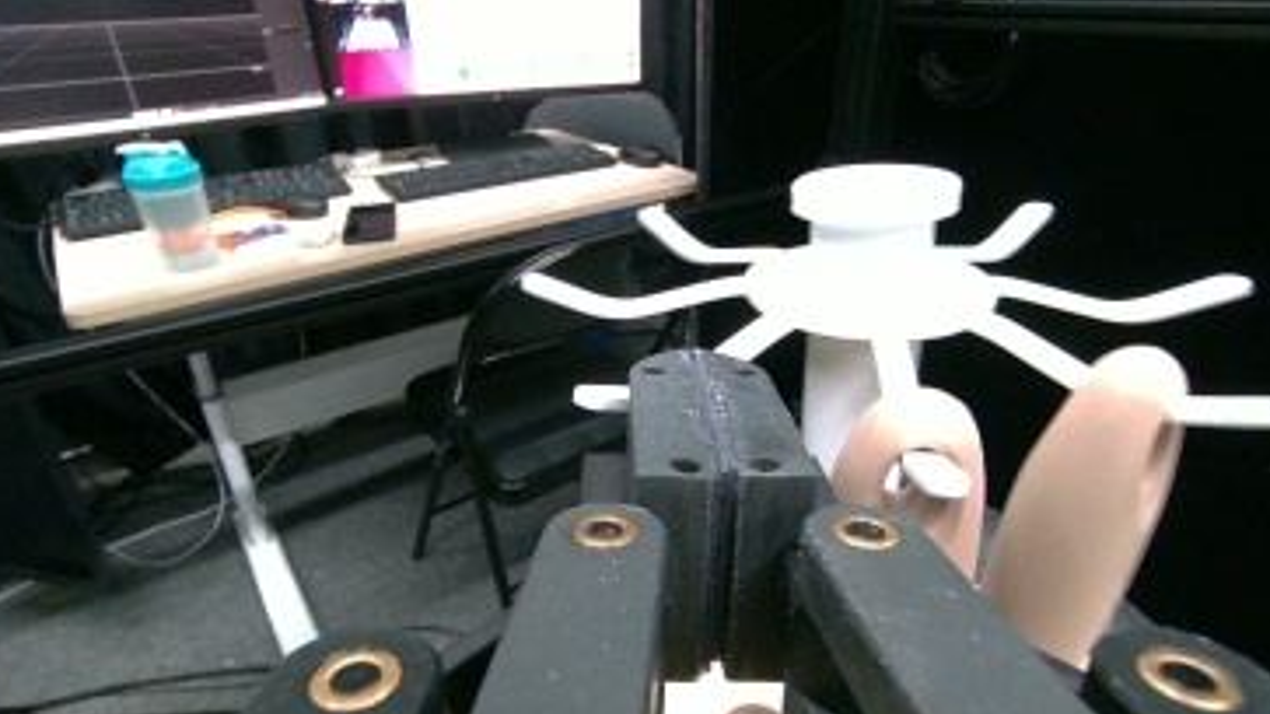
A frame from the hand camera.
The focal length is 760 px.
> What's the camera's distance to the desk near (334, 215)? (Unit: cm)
124.2
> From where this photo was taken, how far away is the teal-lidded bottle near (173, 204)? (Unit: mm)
989
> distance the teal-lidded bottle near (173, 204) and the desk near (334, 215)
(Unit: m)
0.281
